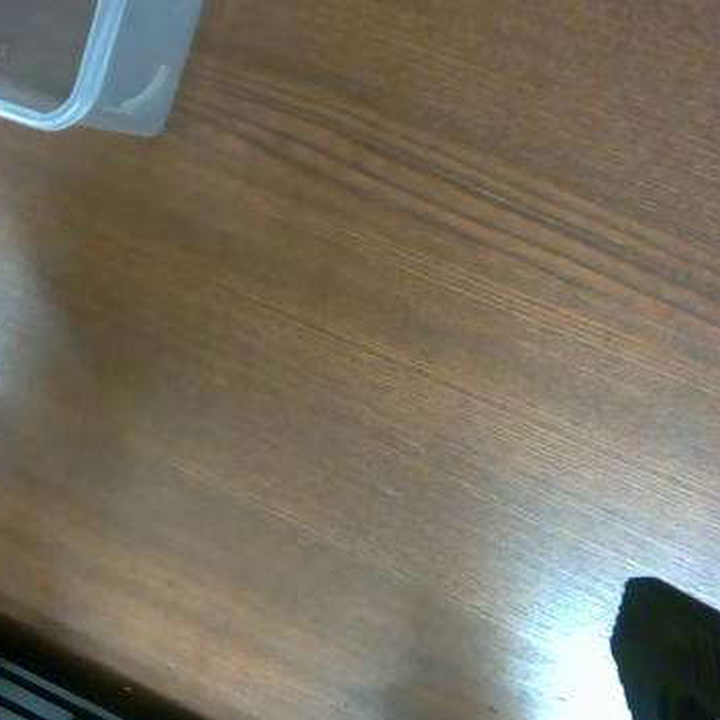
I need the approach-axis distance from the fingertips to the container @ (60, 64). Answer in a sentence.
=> Along where the gripper points, the separation between its tips and the container @ (60, 64) is 30.6 centimetres.
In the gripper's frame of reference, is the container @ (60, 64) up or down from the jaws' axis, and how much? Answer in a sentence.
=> In the tool frame, the vertical correction needed to align with the container @ (60, 64) is 7.2 centimetres up.
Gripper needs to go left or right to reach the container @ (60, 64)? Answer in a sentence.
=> To grasp the container @ (60, 64), the jaws have to slide left.
